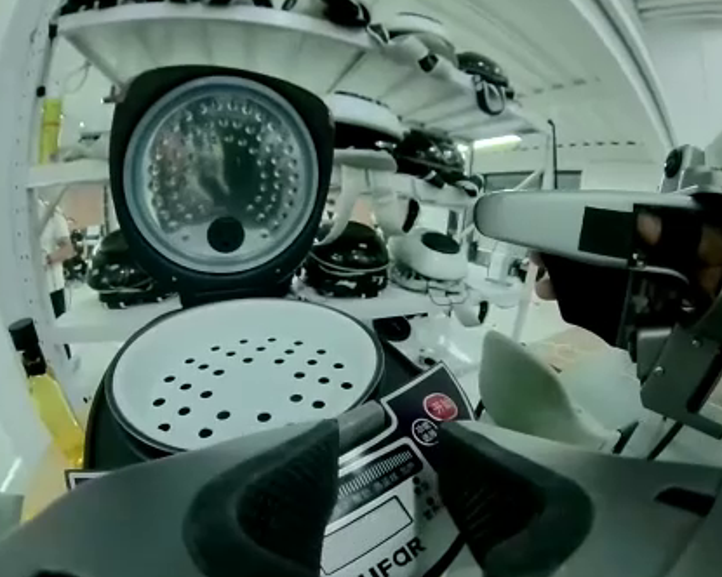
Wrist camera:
Q: please estimate depth for the point at <505, 66>
Tell me briefly.
A: The scene depth at the point at <505, 66> is 180.1 cm.
Q: In this image, is the point at <578, 115> over 90 cm away from the camera?
A: yes
Q: What's the depth to the point at <260, 400>? Answer in a sentence.
A: The picture puts the point at <260, 400> at a depth of 22.1 cm.
